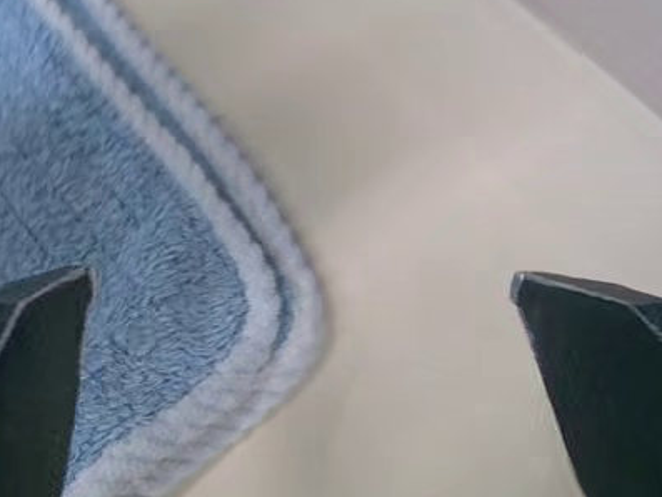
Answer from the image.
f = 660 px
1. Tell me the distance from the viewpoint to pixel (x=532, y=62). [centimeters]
I'd estimate 21.7 centimeters.
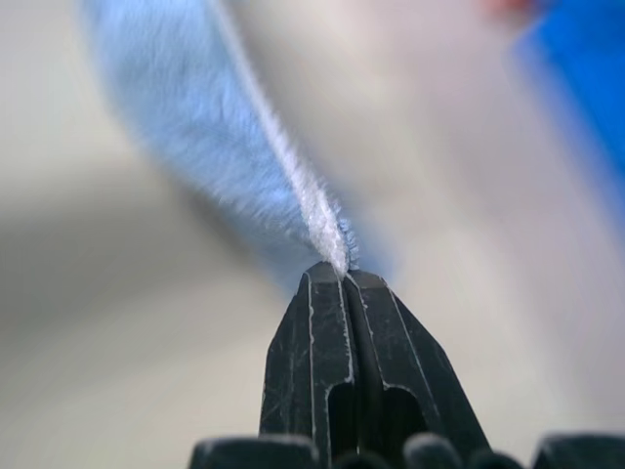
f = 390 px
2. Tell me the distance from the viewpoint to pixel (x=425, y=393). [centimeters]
I'd estimate 5.9 centimeters.
